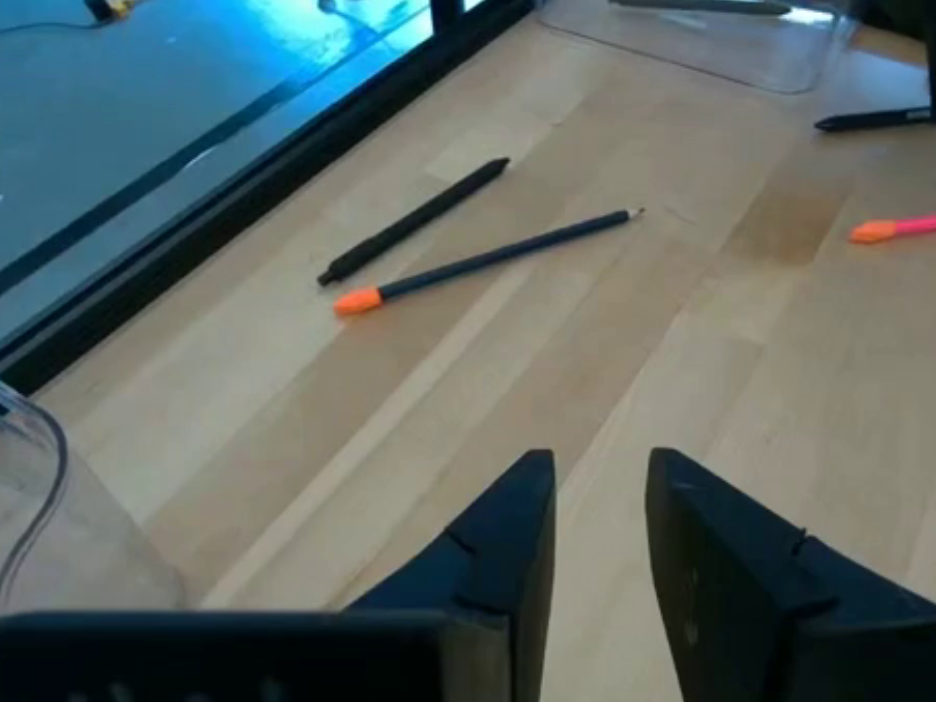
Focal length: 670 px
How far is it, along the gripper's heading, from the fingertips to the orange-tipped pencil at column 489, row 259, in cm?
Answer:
Around 27.7 cm.
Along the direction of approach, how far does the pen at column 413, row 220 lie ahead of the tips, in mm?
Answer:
Around 302 mm.
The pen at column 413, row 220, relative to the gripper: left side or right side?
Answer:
Left.
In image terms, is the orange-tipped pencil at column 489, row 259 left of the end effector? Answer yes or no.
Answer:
Yes.
